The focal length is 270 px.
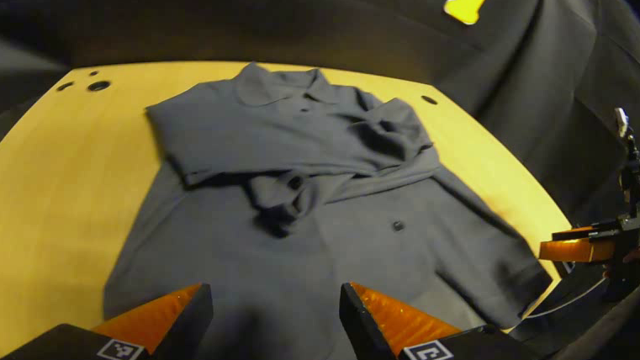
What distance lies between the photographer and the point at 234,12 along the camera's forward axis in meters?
0.436

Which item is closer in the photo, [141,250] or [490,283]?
[141,250]

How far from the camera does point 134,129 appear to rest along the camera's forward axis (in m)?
0.320

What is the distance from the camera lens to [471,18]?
1.873 ft

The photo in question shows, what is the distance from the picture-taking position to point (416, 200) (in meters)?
0.350

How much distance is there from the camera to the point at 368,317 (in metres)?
0.103

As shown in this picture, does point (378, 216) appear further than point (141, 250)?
Yes

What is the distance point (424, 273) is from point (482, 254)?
126 millimetres

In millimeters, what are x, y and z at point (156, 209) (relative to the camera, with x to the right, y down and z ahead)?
(-161, 36, 230)

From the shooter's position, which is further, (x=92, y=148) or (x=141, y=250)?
(x=92, y=148)

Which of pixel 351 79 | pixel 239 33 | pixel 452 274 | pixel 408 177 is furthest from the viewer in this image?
pixel 351 79

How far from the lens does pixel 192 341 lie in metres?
0.088

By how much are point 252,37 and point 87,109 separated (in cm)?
38.8

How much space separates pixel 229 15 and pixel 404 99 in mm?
479

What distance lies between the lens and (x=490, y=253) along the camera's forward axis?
319mm

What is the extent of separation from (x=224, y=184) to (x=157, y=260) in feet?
0.383

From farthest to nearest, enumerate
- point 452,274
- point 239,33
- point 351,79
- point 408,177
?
point 351,79 → point 239,33 → point 408,177 → point 452,274

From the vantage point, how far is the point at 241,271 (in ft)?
0.691

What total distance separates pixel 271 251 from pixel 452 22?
0.801m

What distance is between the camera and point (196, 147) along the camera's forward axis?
277mm

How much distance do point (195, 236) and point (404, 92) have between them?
67.7 centimetres

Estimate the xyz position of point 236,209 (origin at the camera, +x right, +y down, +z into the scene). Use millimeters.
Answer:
(-82, 33, 257)

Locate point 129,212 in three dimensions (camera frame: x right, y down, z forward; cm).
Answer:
(-19.2, 4.0, 22.3)
